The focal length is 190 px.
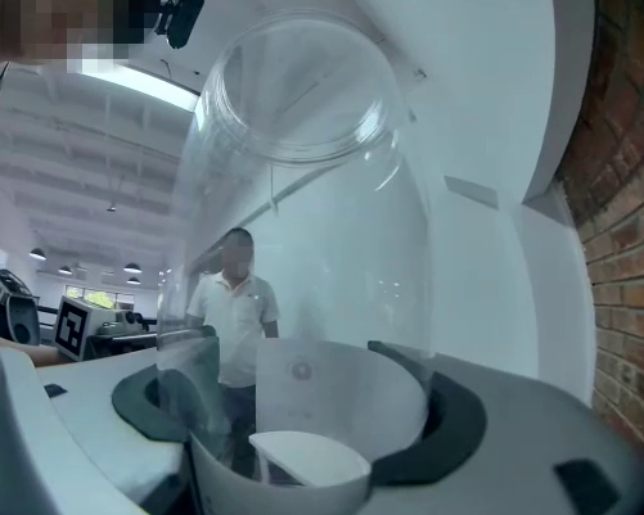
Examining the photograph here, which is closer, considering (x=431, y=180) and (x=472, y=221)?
(x=472, y=221)

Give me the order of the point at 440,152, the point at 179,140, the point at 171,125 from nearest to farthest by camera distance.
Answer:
1. the point at 440,152
2. the point at 171,125
3. the point at 179,140

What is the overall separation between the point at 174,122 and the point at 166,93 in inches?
43.21

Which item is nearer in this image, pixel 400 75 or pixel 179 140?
pixel 400 75

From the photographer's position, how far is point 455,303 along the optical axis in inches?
28.81

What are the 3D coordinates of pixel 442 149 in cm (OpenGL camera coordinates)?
(51.1, 42.7, -67.8)

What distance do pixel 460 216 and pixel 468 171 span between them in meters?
0.205

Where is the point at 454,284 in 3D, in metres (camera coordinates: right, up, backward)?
(0.550, -0.118, -0.746)

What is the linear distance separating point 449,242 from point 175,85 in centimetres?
225.6

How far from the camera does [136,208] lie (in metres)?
3.213

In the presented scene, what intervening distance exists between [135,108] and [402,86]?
3030mm

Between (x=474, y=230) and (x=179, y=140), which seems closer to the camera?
(x=474, y=230)

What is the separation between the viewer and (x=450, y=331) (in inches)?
28.46

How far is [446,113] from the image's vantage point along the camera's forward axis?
0.658m

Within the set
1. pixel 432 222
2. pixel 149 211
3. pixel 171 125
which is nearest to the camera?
pixel 432 222

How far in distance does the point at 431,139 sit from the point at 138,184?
15.010 feet

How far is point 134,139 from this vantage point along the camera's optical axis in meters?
1.739

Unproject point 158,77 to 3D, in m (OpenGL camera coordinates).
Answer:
(-1.313, 1.491, -0.860)

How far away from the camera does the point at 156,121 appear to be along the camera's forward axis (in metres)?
1.668

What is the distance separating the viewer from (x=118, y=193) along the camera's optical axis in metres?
2.606

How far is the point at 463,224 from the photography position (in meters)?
0.745

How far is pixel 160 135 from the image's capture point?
189.3 cm

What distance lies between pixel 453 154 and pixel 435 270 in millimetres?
482
